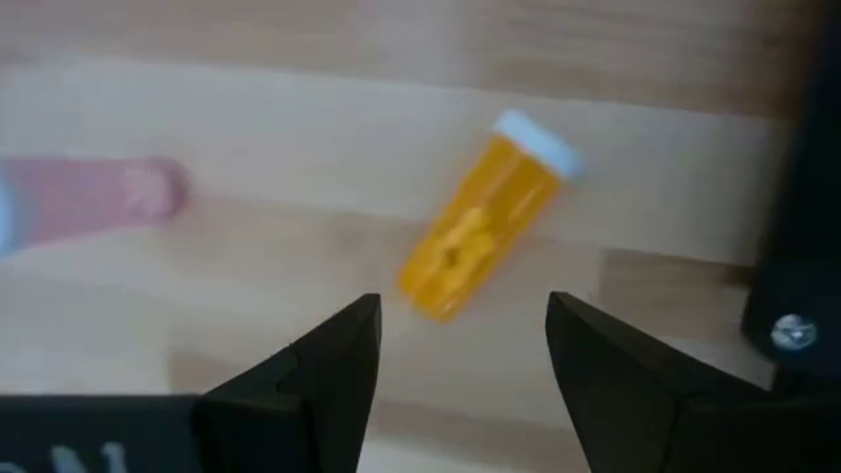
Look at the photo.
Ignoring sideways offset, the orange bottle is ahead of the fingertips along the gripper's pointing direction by 0.03 meters.
